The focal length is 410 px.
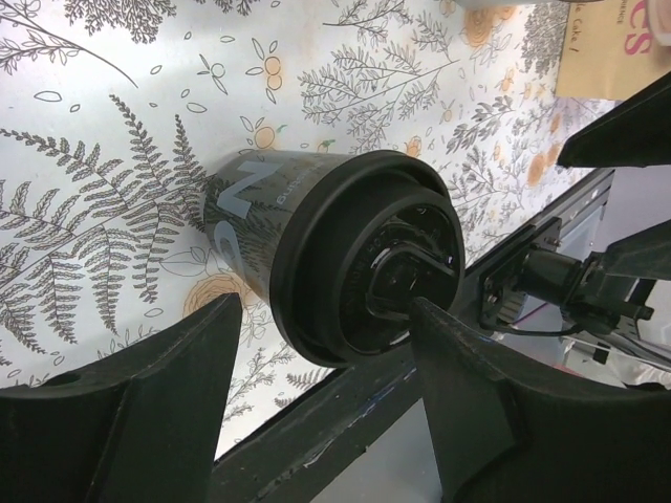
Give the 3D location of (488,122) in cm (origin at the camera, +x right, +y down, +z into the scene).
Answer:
(14.6, -12.1, 37.2)

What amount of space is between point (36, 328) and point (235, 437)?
0.156 metres

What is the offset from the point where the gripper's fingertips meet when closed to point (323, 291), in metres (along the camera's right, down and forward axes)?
(0.000, -0.006, -0.014)

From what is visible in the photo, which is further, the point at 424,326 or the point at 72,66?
the point at 72,66

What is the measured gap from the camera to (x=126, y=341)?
209 mm

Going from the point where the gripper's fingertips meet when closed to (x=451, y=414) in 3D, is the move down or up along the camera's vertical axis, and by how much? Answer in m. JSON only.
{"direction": "down", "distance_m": 0.021}

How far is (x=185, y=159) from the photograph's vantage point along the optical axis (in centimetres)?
20.0

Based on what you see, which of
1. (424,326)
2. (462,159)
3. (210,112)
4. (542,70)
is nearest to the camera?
(424,326)

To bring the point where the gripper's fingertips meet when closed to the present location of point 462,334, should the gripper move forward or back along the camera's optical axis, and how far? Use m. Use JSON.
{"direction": "back", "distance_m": 0.046}

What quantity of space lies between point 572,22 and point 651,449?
0.488 meters

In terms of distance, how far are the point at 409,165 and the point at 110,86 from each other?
127 millimetres

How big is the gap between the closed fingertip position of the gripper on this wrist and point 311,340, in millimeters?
13

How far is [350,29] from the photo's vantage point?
239mm

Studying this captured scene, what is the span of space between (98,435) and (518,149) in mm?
458

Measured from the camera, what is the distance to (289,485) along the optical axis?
34.9 centimetres

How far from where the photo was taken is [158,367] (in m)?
0.082

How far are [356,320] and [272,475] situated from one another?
9.63 inches

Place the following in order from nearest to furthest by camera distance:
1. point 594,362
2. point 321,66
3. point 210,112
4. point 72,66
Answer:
point 72,66 → point 210,112 → point 321,66 → point 594,362

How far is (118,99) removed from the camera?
0.172 m

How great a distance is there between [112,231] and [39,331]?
5.4cm

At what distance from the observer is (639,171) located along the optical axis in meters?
0.643

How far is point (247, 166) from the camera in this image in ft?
0.630

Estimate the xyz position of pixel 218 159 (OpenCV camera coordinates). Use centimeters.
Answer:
(-5.6, -4.9, 21.1)

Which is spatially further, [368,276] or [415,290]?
[415,290]

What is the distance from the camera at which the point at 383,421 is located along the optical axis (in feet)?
1.390

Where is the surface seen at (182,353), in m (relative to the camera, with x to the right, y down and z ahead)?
(-0.033, 0.022, 0.092)

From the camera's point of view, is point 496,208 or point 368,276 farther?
point 496,208
